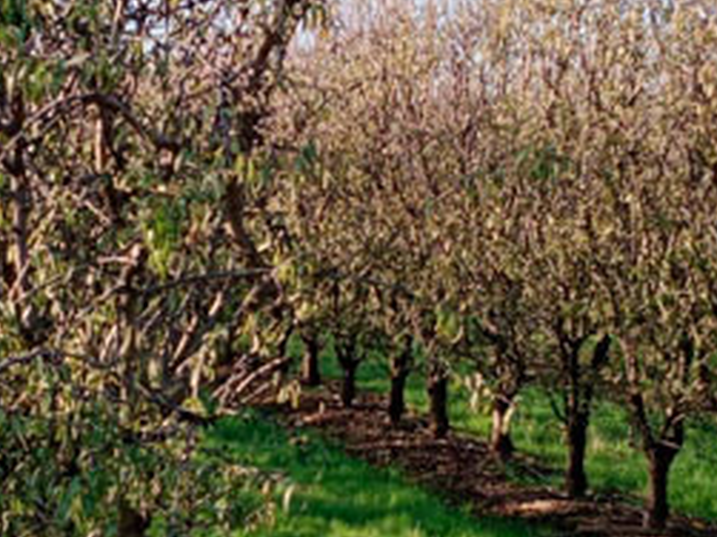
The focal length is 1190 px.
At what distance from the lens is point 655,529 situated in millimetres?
13083

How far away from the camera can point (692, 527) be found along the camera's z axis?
1348 centimetres

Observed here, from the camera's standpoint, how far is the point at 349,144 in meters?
17.5

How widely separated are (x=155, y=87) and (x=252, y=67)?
987 millimetres

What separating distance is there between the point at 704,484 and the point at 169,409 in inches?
464

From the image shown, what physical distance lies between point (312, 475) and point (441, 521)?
2.34m

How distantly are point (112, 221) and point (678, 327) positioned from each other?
7.94 metres

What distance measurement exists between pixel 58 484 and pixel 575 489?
10533mm

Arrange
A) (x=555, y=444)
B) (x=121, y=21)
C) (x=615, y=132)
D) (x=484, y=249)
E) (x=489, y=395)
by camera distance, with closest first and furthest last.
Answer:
(x=489, y=395), (x=121, y=21), (x=615, y=132), (x=484, y=249), (x=555, y=444)

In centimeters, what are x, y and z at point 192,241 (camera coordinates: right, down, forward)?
(-75, -12, 539)

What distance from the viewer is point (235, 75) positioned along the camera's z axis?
506cm

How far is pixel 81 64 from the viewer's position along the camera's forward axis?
4.29 metres

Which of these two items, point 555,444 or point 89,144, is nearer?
point 89,144

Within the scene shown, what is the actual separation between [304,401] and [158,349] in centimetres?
1553

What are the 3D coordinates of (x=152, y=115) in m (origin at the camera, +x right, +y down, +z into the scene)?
(-0.88, -0.65, 5.12)

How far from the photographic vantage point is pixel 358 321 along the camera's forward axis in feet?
58.3

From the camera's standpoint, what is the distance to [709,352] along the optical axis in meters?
11.8

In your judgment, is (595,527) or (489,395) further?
(595,527)

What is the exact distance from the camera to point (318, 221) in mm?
16701

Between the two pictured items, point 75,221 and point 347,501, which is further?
point 347,501

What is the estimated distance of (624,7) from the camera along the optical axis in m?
12.3

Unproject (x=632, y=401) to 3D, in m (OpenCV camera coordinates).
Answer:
(2.96, 1.44, 12.98)

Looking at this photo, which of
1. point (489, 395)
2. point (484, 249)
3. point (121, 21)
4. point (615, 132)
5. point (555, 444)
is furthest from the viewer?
point (555, 444)
